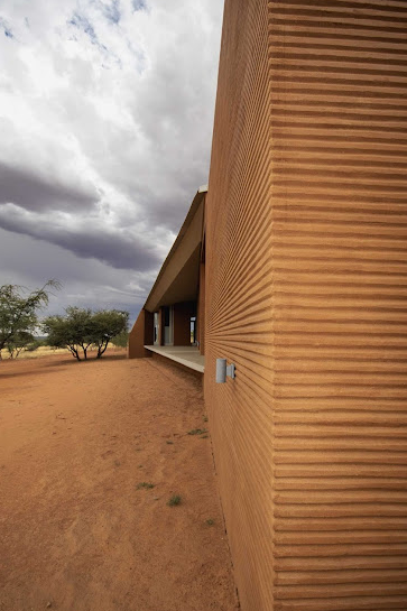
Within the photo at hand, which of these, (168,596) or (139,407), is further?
(139,407)

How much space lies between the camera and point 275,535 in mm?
1307

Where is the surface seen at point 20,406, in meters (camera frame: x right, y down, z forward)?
(-6.28, 3.51, 9.70)

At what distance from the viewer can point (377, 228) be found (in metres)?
1.51

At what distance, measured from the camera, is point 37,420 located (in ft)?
26.0

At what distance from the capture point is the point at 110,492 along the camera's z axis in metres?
4.31

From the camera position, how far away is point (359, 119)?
1577 millimetres

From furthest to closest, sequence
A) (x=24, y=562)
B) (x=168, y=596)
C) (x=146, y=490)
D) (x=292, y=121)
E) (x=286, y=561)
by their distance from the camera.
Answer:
(x=146, y=490), (x=24, y=562), (x=168, y=596), (x=292, y=121), (x=286, y=561)

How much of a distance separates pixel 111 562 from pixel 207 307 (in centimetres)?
536

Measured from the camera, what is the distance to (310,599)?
1.28 metres

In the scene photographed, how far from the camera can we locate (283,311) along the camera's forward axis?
143 cm

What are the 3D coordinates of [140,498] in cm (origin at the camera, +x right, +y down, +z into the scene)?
(-94, 291, 414)

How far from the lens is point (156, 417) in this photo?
789cm

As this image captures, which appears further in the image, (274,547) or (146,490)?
(146,490)

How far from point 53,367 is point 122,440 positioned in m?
20.2

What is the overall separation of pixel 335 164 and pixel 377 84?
1.75ft

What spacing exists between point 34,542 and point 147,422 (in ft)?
14.0

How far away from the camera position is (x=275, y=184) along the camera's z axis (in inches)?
58.8

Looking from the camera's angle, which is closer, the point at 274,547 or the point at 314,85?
the point at 274,547

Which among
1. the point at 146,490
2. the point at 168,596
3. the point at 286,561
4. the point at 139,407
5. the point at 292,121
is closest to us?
the point at 286,561

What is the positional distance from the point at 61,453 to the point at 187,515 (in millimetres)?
3413

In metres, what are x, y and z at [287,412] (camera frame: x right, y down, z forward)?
(0.42, 0.54, 1.39)

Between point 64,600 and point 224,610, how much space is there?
1.51 m
